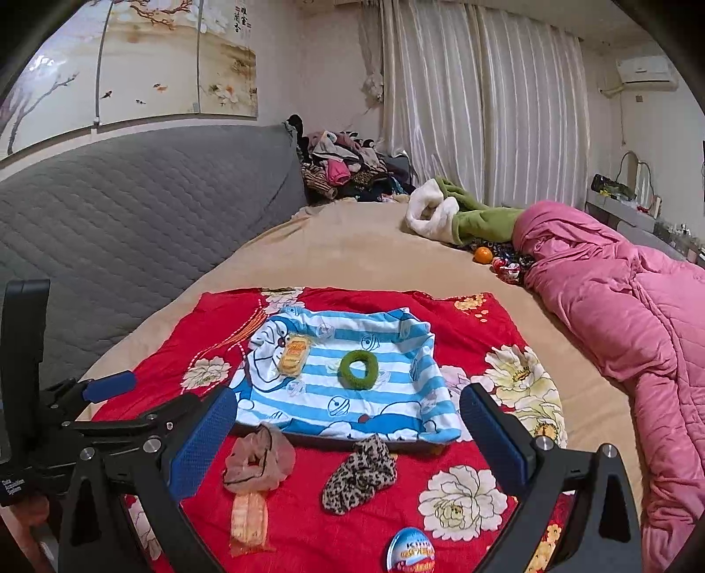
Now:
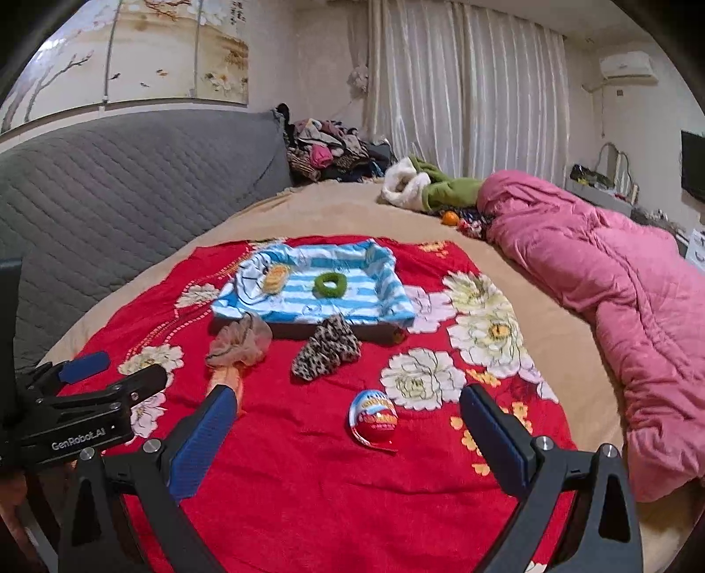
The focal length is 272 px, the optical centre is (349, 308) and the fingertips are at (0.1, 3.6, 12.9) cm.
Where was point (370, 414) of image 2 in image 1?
[409, 565]
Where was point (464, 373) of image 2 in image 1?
[506, 496]
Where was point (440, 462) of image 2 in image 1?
out of view
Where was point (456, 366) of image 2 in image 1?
[499, 487]
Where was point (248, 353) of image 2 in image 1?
[271, 481]
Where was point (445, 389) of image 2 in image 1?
[485, 516]
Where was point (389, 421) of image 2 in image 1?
[427, 568]
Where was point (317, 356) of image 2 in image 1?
[350, 490]
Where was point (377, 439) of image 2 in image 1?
out of view
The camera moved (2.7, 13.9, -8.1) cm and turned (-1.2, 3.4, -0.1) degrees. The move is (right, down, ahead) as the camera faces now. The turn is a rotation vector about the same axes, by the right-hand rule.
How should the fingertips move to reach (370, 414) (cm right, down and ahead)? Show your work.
Match in image 1: (409, 565)
Lens distortion: too large to triangulate
Depth ≈ 25.7 cm
Right of the camera ≈ 2.0 cm
Down from the camera ≈ 10.6 cm
From the fingertips = (right, down, depth) - fingertips = (2.0, 10.6, 25.7) - (0.1, 3.6, 12.9) = (1.9, 7.0, 12.8) cm
If I closed now, would that point be between the fingertips? no
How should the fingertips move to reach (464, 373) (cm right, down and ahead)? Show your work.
Match in image 1: (506, 496)
Lens distortion: too large to triangulate
Depth ≈ 32.3 cm
Right of the camera ≈ 14.9 cm
Down from the camera ≈ 8.5 cm
From the fingertips = (right, down, depth) - fingertips = (14.9, 8.5, 32.3) - (0.1, 3.6, 12.9) = (14.8, 4.9, 19.4) cm
If I closed now, would that point be between the fingertips? no
